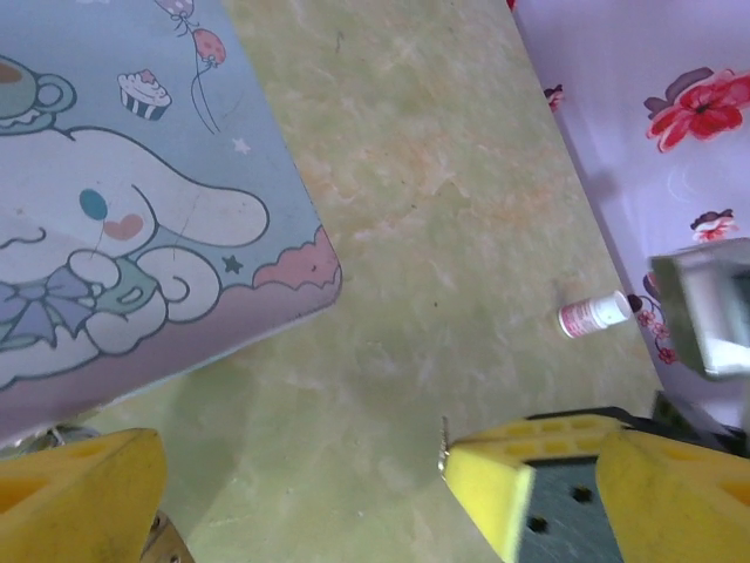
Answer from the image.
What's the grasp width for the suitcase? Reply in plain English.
I don't see any suitcase in this image.
